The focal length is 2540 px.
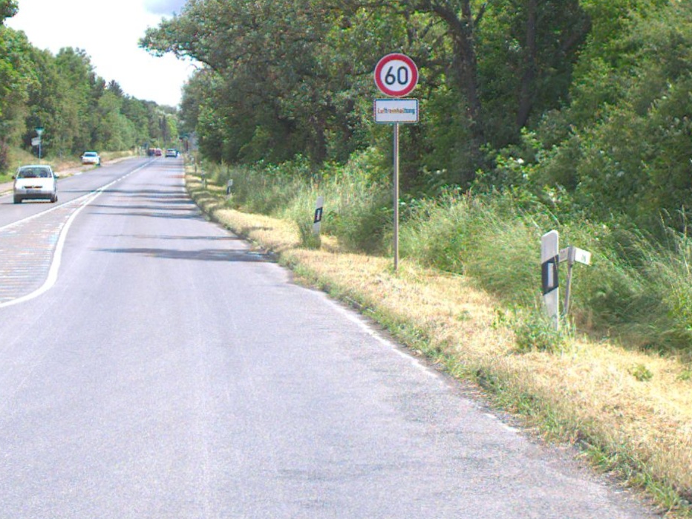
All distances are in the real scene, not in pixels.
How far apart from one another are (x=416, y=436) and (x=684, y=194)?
605 inches

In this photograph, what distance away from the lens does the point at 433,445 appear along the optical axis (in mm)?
14380

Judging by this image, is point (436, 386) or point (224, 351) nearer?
point (436, 386)

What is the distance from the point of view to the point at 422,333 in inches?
910

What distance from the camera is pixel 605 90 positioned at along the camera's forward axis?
129 feet

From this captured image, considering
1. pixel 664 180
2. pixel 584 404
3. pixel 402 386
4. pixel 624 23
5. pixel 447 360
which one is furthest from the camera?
pixel 624 23

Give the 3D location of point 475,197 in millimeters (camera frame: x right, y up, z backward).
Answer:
(2278, 1082, -44830)

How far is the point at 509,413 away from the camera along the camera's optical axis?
1655 cm

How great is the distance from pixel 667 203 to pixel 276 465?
16.7 meters

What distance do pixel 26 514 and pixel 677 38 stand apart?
24.0 meters

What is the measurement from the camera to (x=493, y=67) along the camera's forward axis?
45466 mm

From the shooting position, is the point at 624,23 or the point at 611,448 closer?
the point at 611,448

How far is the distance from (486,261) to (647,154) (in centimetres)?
367

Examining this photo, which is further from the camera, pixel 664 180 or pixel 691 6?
pixel 691 6

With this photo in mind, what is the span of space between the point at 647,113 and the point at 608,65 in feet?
20.5

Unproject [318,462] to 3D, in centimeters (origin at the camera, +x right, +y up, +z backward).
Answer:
(-15, -107, -1358)

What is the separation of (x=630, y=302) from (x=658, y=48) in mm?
12772

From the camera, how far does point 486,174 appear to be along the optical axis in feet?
148

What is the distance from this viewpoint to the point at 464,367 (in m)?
19.8

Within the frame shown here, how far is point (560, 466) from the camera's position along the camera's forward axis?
1351 cm

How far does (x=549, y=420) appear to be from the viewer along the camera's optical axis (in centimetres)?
1558

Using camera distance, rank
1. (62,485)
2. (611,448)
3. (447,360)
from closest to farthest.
(62,485), (611,448), (447,360)

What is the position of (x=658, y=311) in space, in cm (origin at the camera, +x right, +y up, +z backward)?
(308, -51, -2526)
